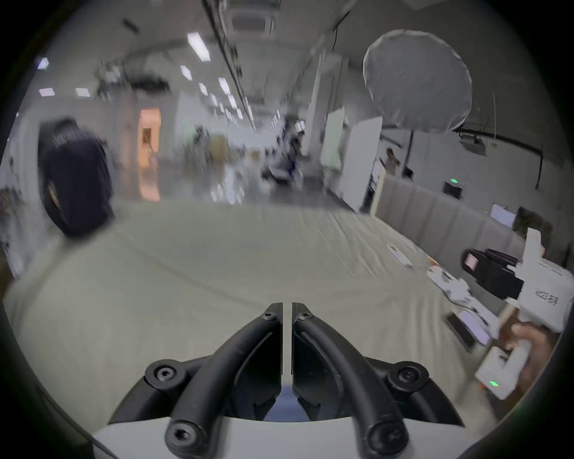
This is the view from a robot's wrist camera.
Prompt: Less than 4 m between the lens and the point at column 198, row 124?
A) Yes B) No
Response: B

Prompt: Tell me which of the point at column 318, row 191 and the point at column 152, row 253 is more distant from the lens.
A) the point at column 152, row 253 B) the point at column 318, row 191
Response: B

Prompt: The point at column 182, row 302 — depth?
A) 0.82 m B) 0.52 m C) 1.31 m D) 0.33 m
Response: D

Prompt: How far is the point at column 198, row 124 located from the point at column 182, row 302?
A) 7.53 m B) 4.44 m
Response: A

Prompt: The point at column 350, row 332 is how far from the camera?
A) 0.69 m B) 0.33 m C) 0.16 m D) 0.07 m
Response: B

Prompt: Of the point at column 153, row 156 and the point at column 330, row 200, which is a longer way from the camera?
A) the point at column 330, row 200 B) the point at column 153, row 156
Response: B

